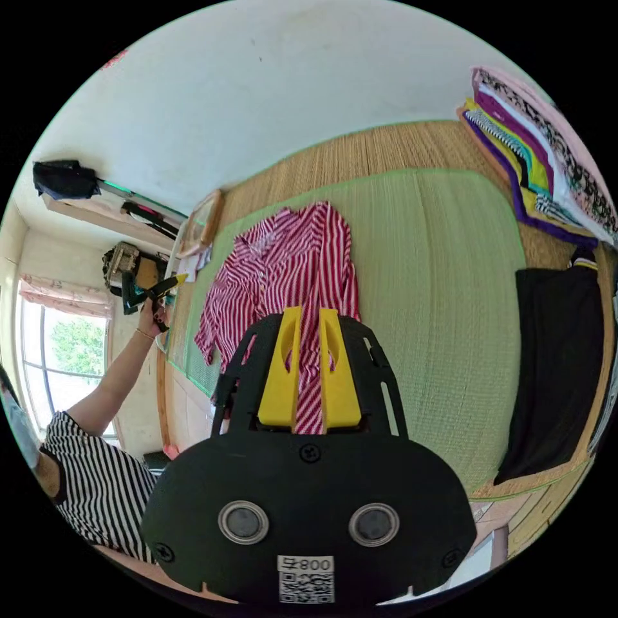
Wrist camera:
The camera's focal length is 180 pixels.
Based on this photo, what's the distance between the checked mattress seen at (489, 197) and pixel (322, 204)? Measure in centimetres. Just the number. Not in this picture
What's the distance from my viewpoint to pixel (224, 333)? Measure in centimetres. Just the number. 43.1
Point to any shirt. (284, 263)
